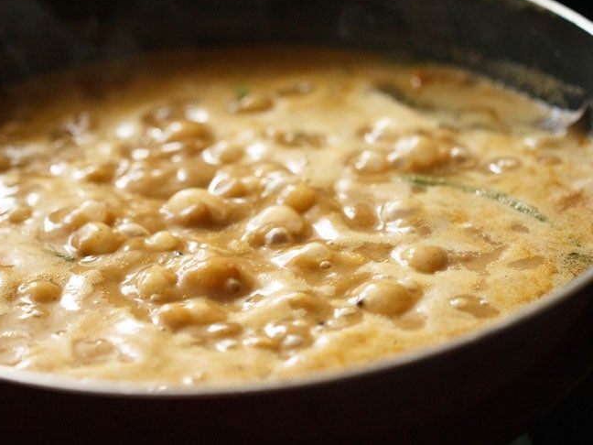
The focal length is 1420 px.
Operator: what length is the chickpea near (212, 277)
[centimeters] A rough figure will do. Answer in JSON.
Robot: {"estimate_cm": 2}
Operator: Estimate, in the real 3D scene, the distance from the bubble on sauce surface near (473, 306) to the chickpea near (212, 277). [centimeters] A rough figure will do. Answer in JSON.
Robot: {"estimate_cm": 6}
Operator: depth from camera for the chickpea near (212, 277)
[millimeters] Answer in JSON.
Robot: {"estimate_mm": 341}
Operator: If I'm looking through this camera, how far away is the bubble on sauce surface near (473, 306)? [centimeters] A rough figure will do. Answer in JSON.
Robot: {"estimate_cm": 34}
